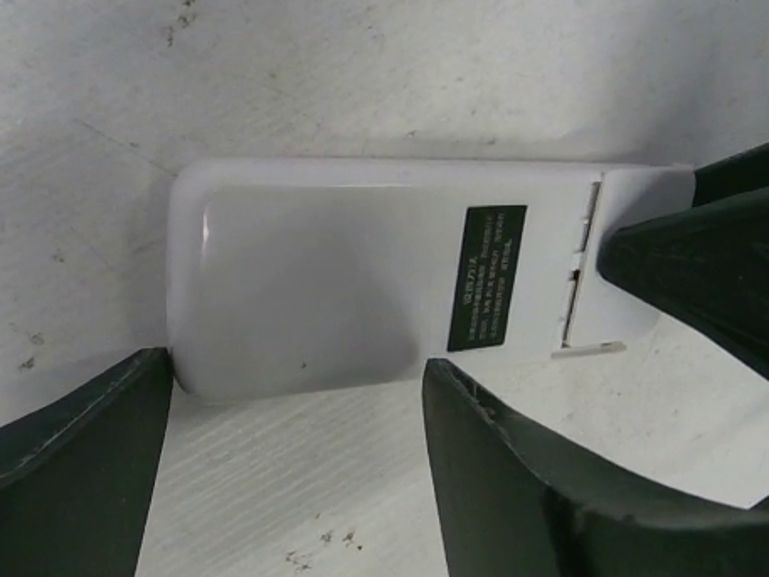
**Question:** Straight-line distance, gripper fingertips to the small dark label?
**Answer:** 5.5 cm.

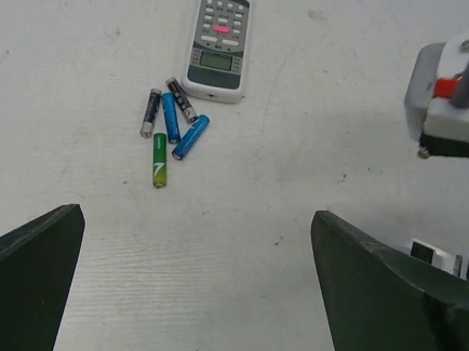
**Question:** Straight-line distance, gripper fingertips to the remote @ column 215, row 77?
**Answer:** 22.6 cm.

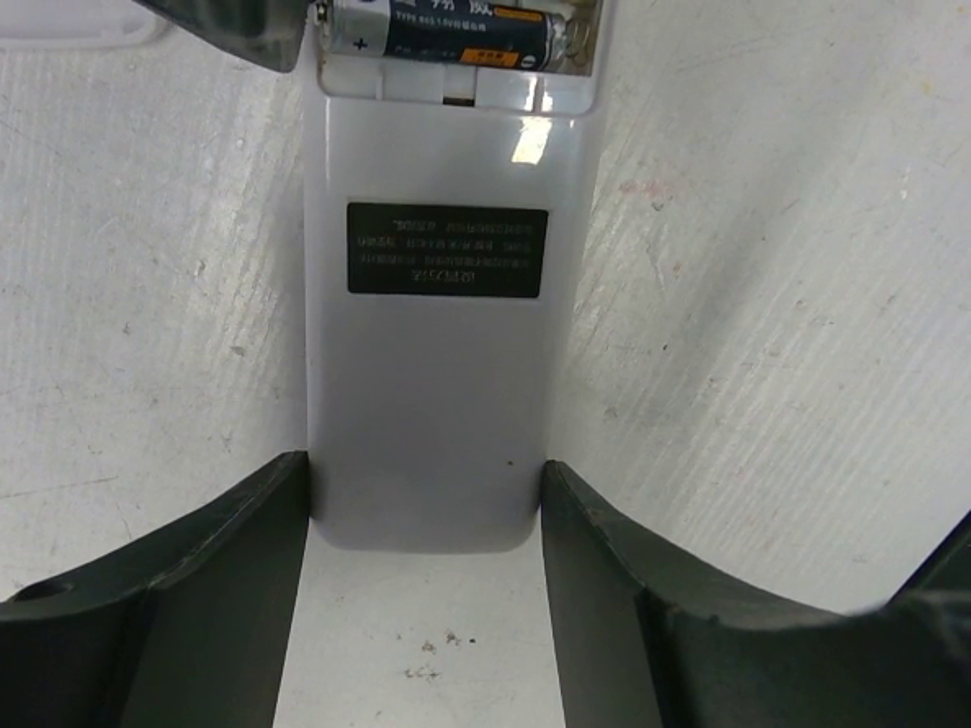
**Question:** Straight-line distance, gripper fingertips to the detached white battery cover @ column 2, row 28?
**Answer:** 12.0 cm.

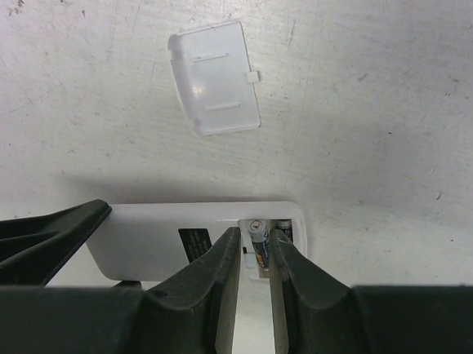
**Question:** Straight-line distance, gripper fingertips to the small cylindrical battery @ column 258, row 232?
**Answer:** 1.6 cm.

